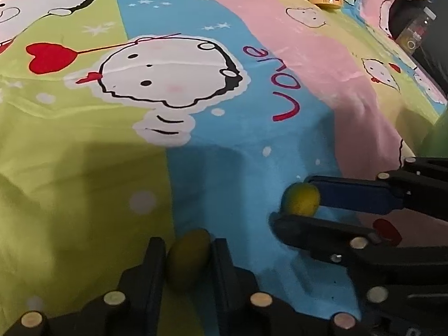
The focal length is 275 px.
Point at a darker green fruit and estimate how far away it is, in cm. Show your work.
Location: (187, 259)
Opposite edges: (169, 287), (205, 229)
Size in pixels = √((205 − 169)² + (287 − 229)²) = 68 px
True size ≈ 3.0 cm
Distance from the camera = focal length × true size ÷ size in pixels = 275 × 3.0 ÷ 68 = 12.1 cm
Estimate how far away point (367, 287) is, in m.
0.078
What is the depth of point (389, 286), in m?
0.070
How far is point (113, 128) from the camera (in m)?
0.129
